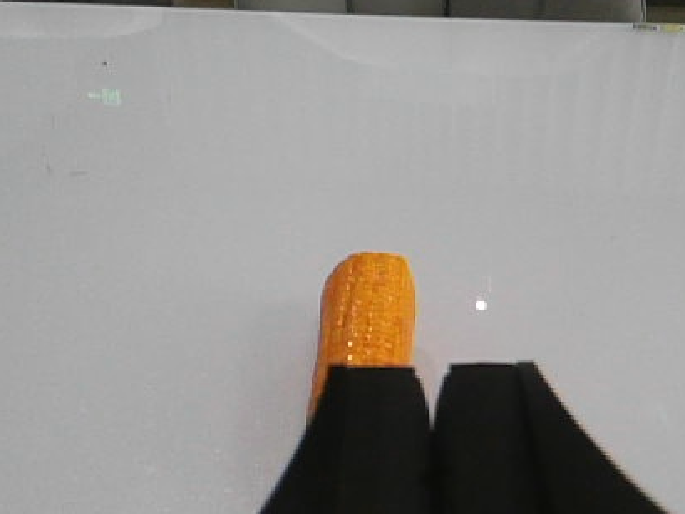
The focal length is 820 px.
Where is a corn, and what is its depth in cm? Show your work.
Pixel: (367, 313)
Opposite edges: (321, 331), (414, 341)
Span in pixels = √((414 - 321)² + (341 - 331)²) = 94 px
True span ≈ 4.0 cm
Distance from the camera = focal length × true span / span in pixels = 820 × 4.0 / 94 = 34.9 cm
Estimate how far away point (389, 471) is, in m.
0.093
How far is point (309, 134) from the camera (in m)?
0.611
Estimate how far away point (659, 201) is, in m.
0.531
